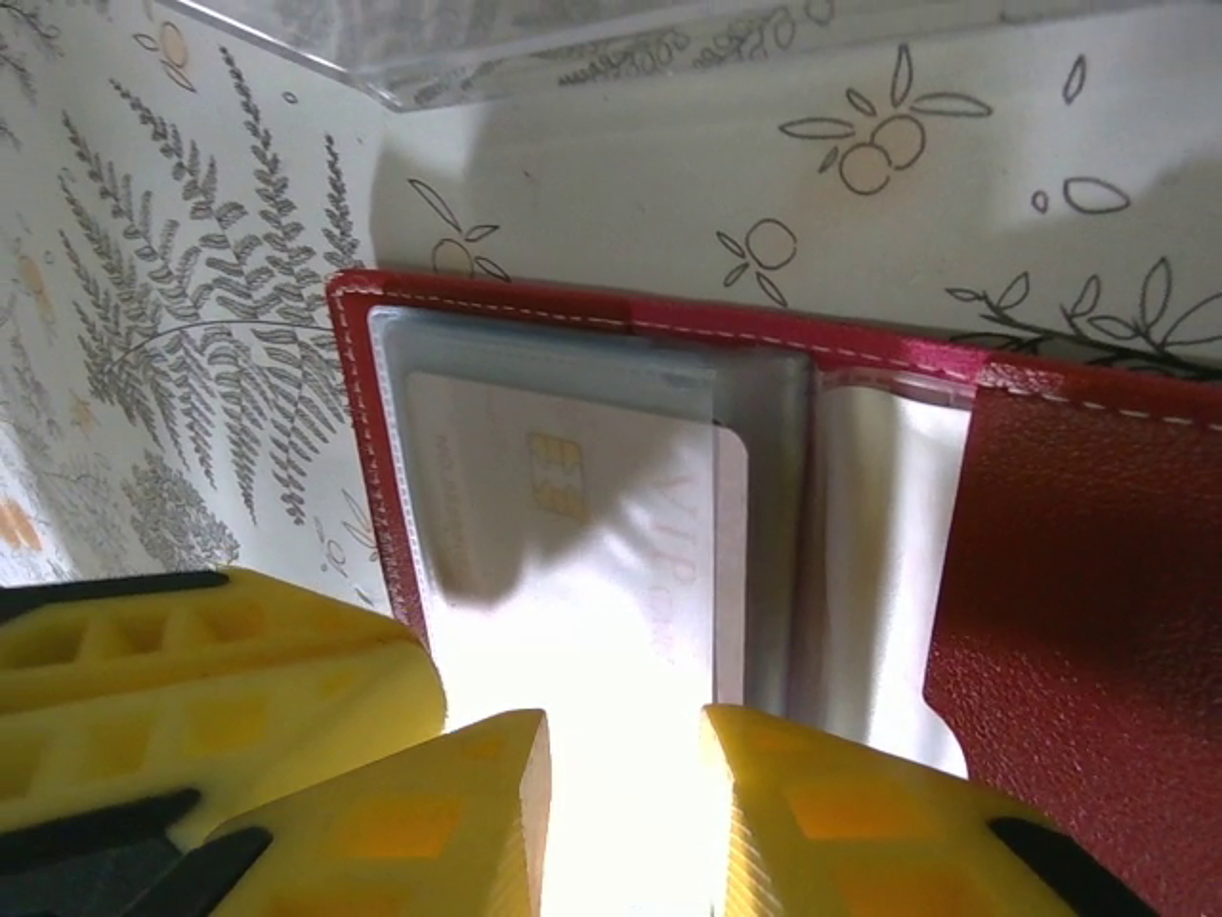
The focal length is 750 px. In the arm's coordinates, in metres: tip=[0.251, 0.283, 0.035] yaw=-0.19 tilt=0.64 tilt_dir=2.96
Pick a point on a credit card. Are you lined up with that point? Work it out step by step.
Credit card: pixel (575, 554)
Going straight down, the gripper lands at: (671, 693)
Error right in the image ≈ -0.016 m
Error up in the image ≈ 0.017 m
Image right, in the arm's axes = (cos(yaw), sin(yaw)) = (cos(-0.19), sin(-0.19)) = (0.982, -0.189)
Image up, in the arm's axes = (-sin(yaw), cos(yaw)) = (0.189, 0.982)
Move = error right × image right + error up × image up = -0.016 × (0.982, -0.189) + 0.017 × (0.189, 0.982) = (-0.012, 0.020) m
New position = tip + move = (0.251, 0.283) + (-0.012, 0.020) = (0.239, 0.303) m
Distance to move = √((-0.012)² + 0.020²) = 0.023 m
Lined up (within 0.02 m)? 0.023 ≥ 0.02, so no
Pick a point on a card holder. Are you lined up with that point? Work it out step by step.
Card holder: pixel (1070, 574)
Going straight down, the gripper lands at: (671, 693)
Error right in the image ≈ 0.040 m
Error up in the image ≈ 0.031 m
Image right, in the arm's axes = (cos(yaw), sin(yaw)) = (cos(-0.19), sin(-0.19)) = (0.982, -0.189)
Image up, in the arm's axes = (-sin(yaw), cos(yaw)) = (0.189, 0.982)
Move = error right × image right + error up × image up = 0.040 × (0.982, -0.189) + 0.031 × (0.189, 0.982) = (0.045, 0.023) m
New position = tip + move = (0.251, 0.283) + (0.045, 0.023) = (0.296, 0.306) m
Distance to move = √(0.045² + 0.023²) = 0.051 m
Lined up (within 0.02 m)? 0.051 ≥ 0.02, so no
